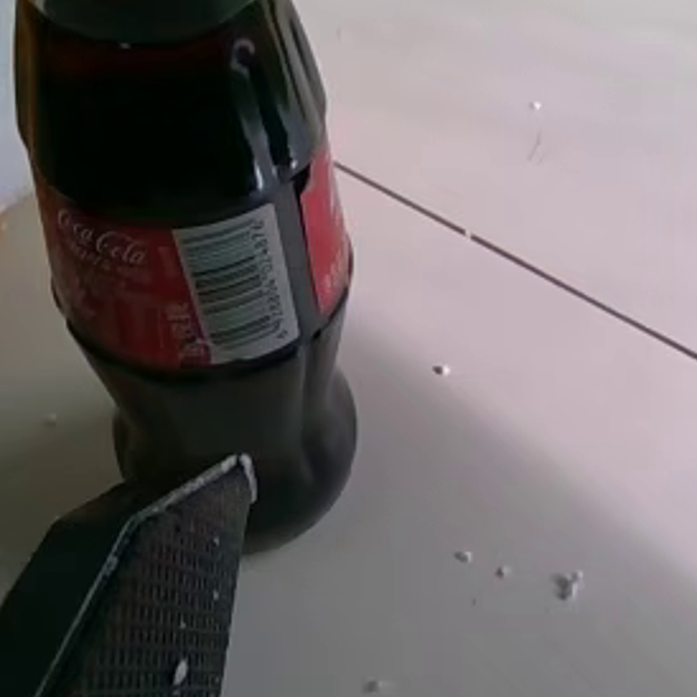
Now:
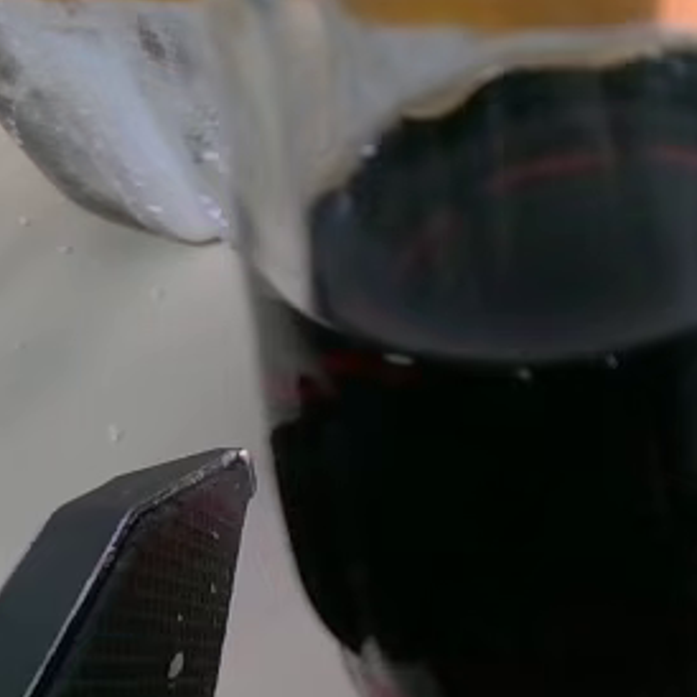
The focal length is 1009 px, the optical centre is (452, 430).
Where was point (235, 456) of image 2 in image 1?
on the gripper
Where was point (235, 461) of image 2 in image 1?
on the gripper
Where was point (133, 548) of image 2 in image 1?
on the gripper
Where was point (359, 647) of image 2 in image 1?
on the gripper
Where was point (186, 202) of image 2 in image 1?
out of view
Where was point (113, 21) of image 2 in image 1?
out of view
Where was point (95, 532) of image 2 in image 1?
on the gripper
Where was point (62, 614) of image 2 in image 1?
on the gripper
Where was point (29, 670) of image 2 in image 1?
on the gripper
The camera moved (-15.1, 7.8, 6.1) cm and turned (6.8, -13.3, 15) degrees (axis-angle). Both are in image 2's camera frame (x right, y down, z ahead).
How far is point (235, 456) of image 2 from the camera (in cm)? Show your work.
Same point in image 1: it moves with the camera, so can't triangulate
Estimated depth ≈ 9.5 cm
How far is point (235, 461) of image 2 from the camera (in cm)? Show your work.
Same point in image 1: it moves with the camera, so can't triangulate
Estimated depth ≈ 9.5 cm
